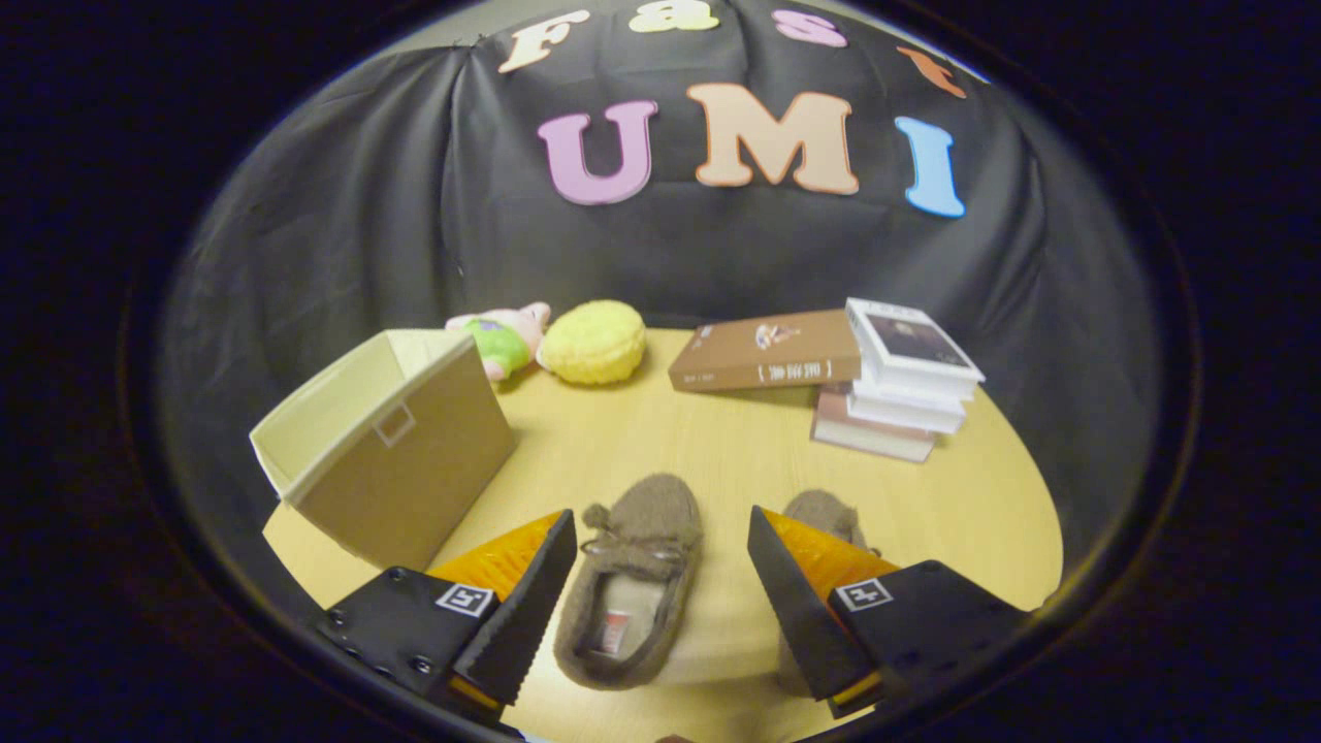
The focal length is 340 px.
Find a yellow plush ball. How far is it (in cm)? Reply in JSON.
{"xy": [593, 344], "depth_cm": 47.0}
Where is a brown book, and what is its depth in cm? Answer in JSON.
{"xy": [781, 349], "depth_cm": 44.5}
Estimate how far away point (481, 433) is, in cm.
33.1
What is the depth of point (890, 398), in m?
0.342
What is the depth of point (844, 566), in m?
0.084
